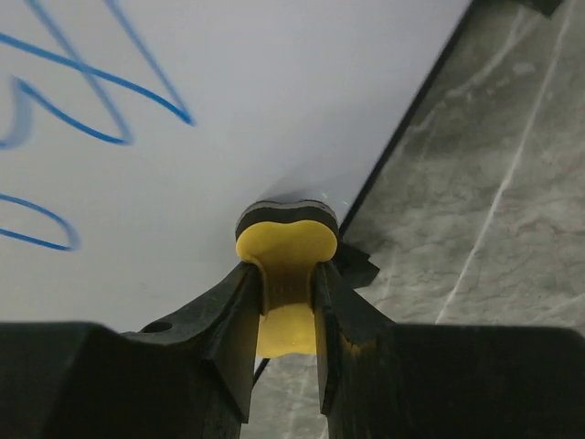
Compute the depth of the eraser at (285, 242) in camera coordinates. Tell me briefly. The eraser at (285, 242) has a depth from the camera of 13.1 centimeters.
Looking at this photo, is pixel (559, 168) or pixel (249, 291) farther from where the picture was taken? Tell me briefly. When pixel (559, 168) and pixel (249, 291) are compared by camera distance, the farther is pixel (559, 168).
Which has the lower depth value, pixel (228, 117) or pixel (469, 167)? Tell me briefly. Weighing pixel (228, 117) against pixel (469, 167) for camera distance, the nearer is pixel (228, 117).
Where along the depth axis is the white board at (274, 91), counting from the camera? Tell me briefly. From where the picture was taken, the white board at (274, 91) is about 16.0 centimeters away.
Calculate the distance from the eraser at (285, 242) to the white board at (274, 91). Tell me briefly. The eraser at (285, 242) and the white board at (274, 91) sit about 7.1 centimeters from each other.
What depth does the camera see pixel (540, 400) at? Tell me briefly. Seen from the camera, pixel (540, 400) lies at a depth of 3.0 centimeters.
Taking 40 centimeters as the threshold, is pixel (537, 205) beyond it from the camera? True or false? False
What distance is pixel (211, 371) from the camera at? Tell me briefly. Pixel (211, 371) lies at roughly 6.8 centimeters from the camera.
